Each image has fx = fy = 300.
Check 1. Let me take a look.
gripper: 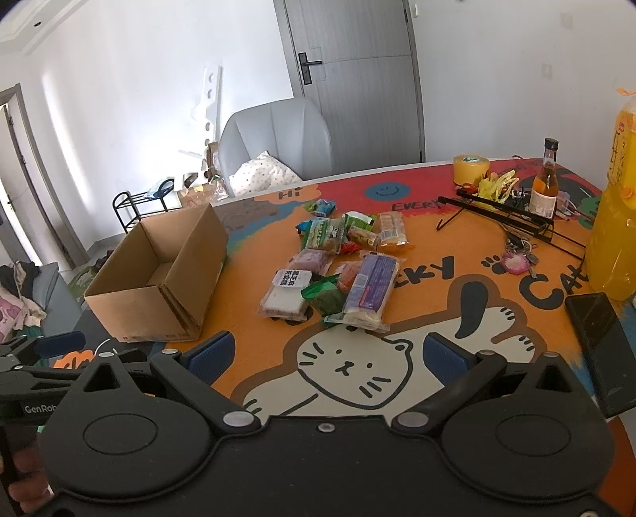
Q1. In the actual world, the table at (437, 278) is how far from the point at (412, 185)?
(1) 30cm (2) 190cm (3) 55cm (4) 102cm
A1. (1) 30cm

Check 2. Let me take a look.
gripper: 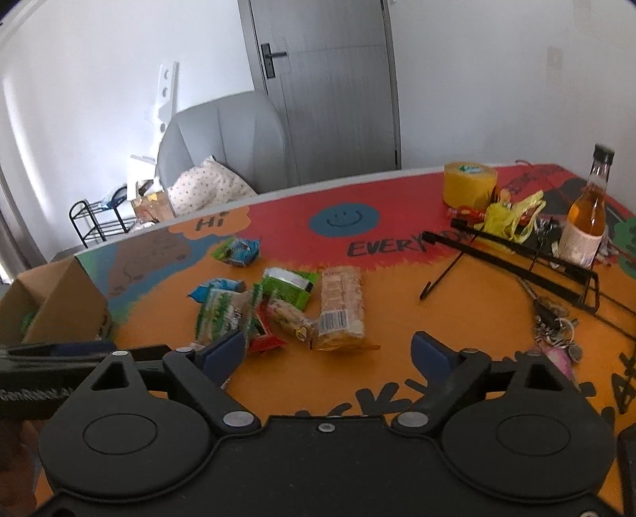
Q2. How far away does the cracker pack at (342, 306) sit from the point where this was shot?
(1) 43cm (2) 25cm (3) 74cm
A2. (2) 25cm

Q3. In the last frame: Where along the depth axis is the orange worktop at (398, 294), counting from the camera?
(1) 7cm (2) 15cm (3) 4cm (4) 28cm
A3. (4) 28cm

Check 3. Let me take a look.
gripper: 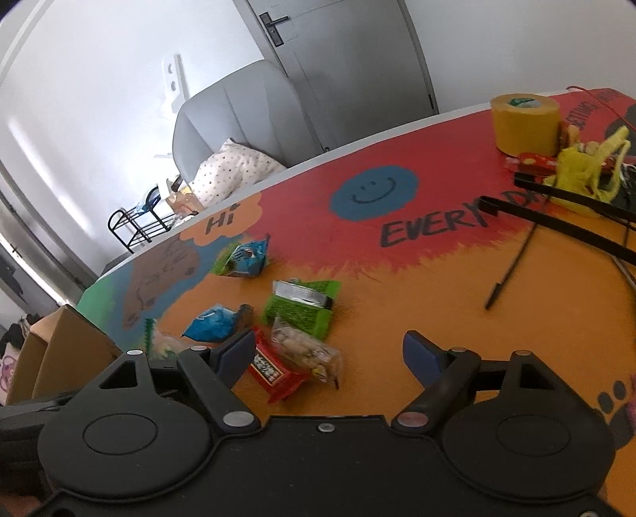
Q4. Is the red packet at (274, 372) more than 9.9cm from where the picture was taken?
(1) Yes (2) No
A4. (1) Yes

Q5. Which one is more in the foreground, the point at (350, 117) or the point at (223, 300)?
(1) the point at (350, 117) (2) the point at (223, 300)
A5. (2) the point at (223, 300)

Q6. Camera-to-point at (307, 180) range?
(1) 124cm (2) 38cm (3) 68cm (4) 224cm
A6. (2) 38cm

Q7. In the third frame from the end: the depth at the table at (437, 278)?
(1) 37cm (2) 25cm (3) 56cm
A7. (1) 37cm

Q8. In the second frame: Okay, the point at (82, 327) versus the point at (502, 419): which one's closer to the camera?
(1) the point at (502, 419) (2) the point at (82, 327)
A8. (1) the point at (502, 419)

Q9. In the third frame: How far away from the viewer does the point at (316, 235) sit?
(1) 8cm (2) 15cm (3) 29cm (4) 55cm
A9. (3) 29cm

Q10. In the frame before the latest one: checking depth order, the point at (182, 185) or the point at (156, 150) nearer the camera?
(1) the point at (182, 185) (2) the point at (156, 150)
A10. (1) the point at (182, 185)

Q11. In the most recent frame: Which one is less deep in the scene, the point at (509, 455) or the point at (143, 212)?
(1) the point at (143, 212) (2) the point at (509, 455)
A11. (2) the point at (509, 455)

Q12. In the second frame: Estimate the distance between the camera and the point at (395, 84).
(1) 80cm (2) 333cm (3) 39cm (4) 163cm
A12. (4) 163cm

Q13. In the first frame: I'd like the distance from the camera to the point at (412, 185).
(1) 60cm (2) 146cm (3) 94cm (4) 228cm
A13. (1) 60cm

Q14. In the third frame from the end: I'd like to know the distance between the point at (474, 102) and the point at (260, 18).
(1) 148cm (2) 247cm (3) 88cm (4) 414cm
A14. (1) 148cm

